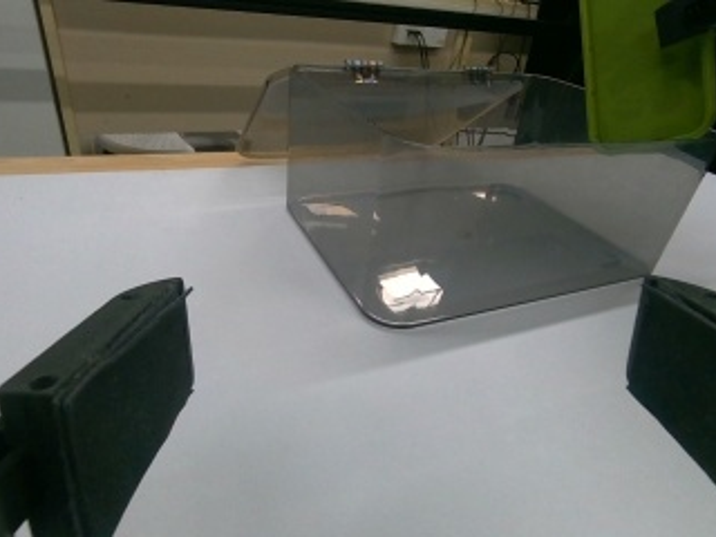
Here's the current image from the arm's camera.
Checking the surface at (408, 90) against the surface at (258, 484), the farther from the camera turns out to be the surface at (408, 90).
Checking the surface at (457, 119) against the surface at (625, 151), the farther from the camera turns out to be the surface at (457, 119).
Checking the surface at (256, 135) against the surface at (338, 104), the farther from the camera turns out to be the surface at (256, 135).
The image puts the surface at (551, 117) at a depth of 394 millimetres.
